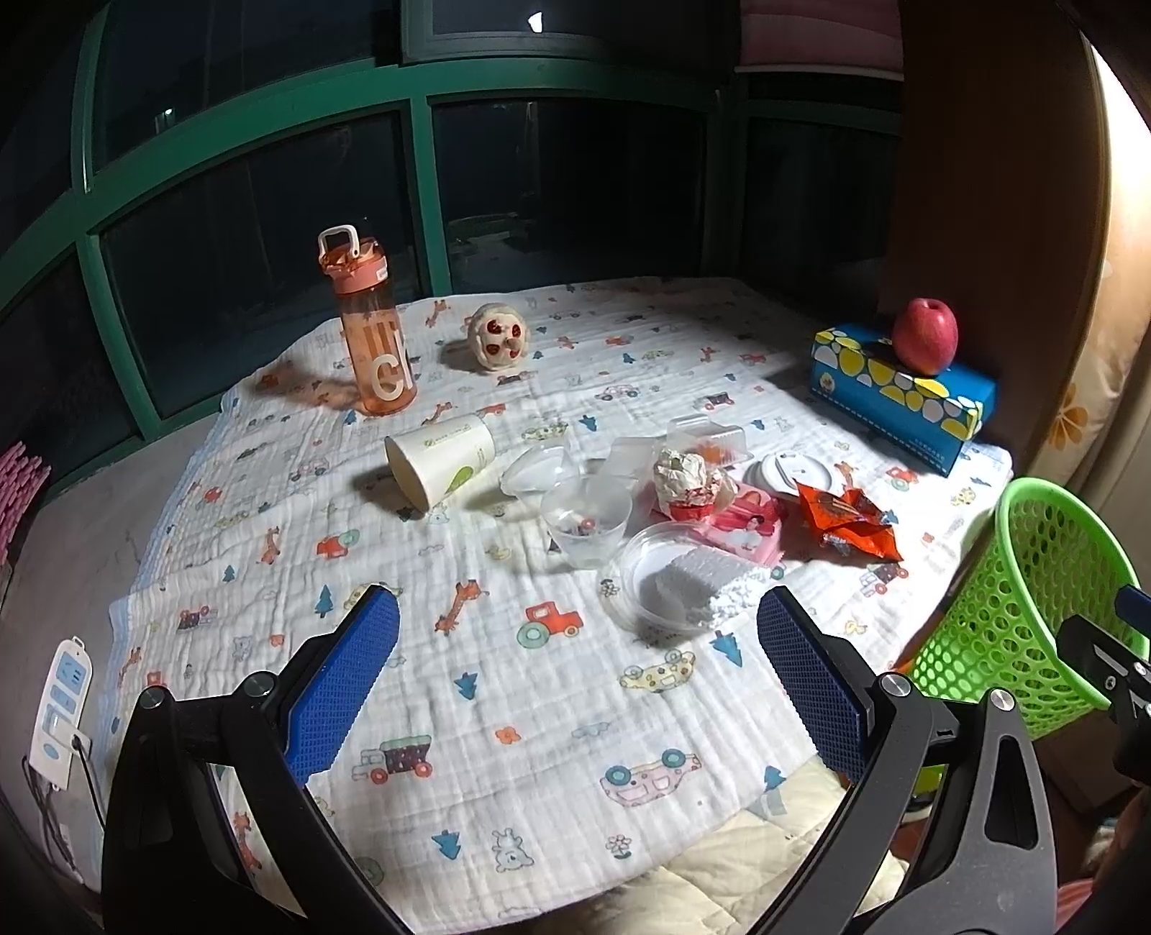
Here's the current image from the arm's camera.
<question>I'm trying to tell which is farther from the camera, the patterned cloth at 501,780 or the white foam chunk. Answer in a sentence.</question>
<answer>Seen from the camera, of the patterned cloth at 501,780 and the white foam chunk the further one is the white foam chunk.</answer>
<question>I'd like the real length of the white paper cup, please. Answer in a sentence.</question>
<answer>Physically, the white paper cup is about 0.094 m in length.</answer>
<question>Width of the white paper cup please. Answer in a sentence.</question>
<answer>From the image, the width of the white paper cup is estimated at 0.062 m.</answer>
